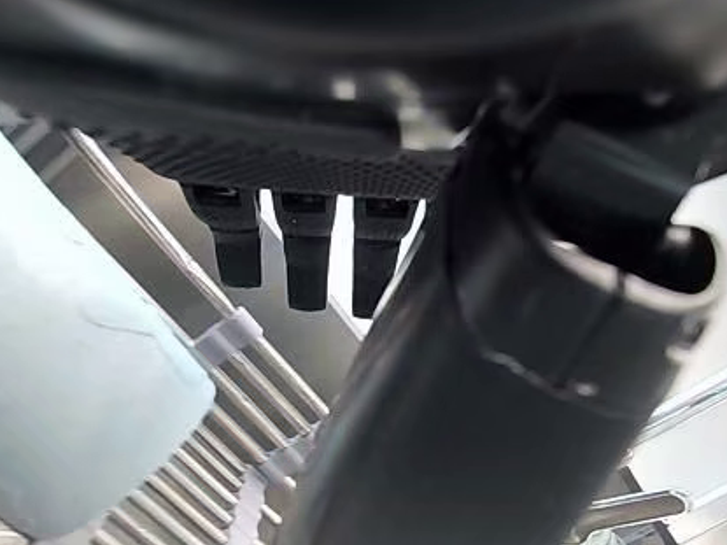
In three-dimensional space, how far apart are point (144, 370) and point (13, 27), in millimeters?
169
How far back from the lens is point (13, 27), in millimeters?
52
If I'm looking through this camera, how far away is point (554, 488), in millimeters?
58
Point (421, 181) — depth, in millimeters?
81
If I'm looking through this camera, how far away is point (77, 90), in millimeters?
56
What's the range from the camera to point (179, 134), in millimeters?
64
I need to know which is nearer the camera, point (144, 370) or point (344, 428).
point (344, 428)
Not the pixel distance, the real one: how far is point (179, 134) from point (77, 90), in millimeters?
11
